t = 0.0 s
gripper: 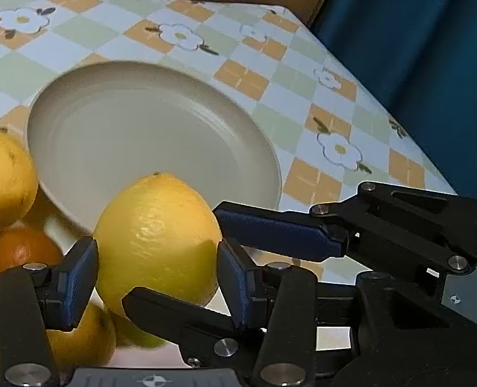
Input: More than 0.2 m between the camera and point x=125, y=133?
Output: Yes
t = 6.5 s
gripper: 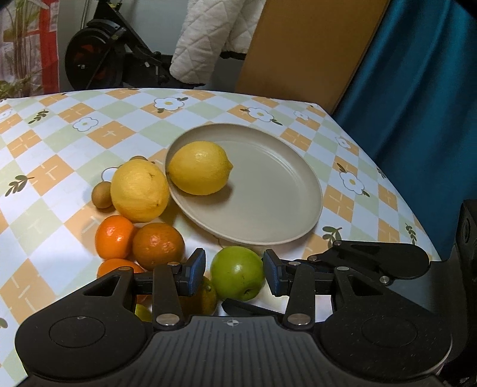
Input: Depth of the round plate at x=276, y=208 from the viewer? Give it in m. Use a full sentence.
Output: Along the camera's viewing axis, the round plate at x=276, y=208 is 0.263 m out.
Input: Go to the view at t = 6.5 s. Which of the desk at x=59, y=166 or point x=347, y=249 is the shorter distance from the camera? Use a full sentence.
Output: For the desk at x=59, y=166 versus point x=347, y=249, closer to the camera is point x=347, y=249.
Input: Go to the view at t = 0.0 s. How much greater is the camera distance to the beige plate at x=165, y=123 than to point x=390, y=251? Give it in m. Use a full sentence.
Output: The camera's distance to the beige plate at x=165, y=123 is greater than its distance to point x=390, y=251 by 0.201 m.
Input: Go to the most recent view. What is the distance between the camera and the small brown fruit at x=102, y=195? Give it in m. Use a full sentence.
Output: The distance between the camera and the small brown fruit at x=102, y=195 comes out to 0.191 m.
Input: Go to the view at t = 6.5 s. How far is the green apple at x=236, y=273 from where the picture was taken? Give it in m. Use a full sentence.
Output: Relative to the camera, the green apple at x=236, y=273 sits at a depth of 0.158 m.
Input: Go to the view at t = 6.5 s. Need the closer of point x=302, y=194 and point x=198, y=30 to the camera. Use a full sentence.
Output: Point x=302, y=194 and point x=198, y=30 differ in depth, and the closer of them is point x=302, y=194.
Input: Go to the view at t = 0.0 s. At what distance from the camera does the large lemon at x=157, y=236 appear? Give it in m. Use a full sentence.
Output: Along the camera's viewing axis, the large lemon at x=157, y=236 is 0.158 m out.
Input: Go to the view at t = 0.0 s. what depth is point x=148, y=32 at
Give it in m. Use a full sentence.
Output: Point x=148, y=32 is at a depth of 0.459 m.
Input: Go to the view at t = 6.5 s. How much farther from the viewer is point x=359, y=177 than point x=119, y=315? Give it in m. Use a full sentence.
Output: Relative to the camera, point x=359, y=177 is deeper than point x=119, y=315 by 0.322 m.
